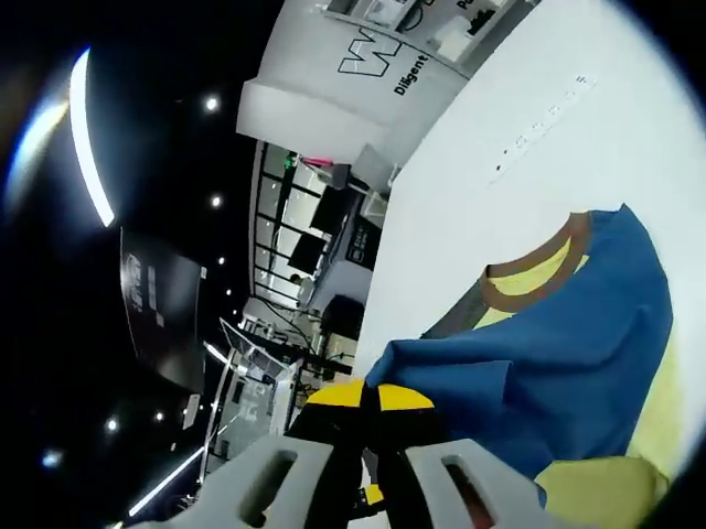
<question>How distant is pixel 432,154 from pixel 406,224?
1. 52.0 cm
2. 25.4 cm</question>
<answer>2. 25.4 cm</answer>
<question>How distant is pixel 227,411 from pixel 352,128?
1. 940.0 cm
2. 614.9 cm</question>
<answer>2. 614.9 cm</answer>
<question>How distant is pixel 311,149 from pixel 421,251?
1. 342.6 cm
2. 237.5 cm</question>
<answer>2. 237.5 cm</answer>
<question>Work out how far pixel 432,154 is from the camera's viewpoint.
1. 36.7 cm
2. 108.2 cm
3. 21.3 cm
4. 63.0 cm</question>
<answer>4. 63.0 cm</answer>
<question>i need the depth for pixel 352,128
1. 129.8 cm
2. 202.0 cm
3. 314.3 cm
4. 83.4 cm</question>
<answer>2. 202.0 cm</answer>
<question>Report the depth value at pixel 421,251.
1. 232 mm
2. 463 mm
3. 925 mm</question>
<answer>2. 463 mm</answer>
